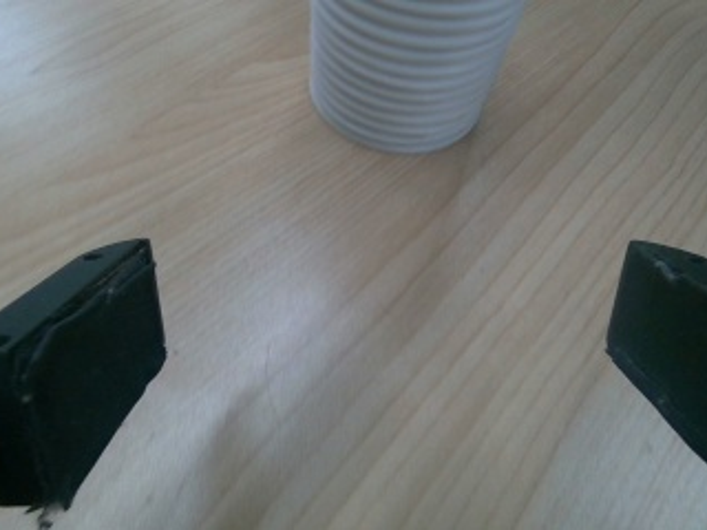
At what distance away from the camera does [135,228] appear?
0.16 m

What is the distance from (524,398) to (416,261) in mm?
55

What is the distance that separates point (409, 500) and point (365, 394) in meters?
0.03

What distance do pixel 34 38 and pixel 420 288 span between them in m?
0.19

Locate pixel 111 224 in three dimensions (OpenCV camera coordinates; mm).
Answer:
(-81, -14, 161)

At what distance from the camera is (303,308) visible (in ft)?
0.50

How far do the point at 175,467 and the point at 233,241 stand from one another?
71 mm

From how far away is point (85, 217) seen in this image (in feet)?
0.53

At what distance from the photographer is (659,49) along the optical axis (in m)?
0.23

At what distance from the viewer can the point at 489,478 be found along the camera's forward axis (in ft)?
0.43

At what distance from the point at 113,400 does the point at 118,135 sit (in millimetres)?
137

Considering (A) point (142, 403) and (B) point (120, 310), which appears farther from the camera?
(A) point (142, 403)

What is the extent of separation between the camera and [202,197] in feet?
0.56

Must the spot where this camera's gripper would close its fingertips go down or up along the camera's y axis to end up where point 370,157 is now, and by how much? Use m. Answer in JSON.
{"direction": "up", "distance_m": 0.043}

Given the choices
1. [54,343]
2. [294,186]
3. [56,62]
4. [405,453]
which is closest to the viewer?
[54,343]

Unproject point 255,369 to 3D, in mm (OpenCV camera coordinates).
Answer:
(-29, 31, 142)

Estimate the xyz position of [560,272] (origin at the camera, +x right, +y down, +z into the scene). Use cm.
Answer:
(7.2, 0.3, 16.6)

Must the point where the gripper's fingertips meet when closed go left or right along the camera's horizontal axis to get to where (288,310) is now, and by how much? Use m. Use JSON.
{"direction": "left", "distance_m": 0.031}

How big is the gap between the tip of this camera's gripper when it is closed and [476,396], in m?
0.06

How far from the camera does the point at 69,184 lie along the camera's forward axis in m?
0.17

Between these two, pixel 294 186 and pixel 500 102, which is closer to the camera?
pixel 294 186

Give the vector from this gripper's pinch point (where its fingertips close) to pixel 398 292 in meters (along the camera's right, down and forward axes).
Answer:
(0.004, 0.007, 0.046)

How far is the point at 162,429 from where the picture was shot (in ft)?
0.43

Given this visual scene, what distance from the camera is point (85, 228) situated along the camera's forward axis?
0.524 feet

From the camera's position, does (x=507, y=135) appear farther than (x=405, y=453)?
Yes

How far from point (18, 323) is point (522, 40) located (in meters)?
0.24

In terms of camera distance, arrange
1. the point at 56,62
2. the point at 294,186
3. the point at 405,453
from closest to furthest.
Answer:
1. the point at 405,453
2. the point at 294,186
3. the point at 56,62
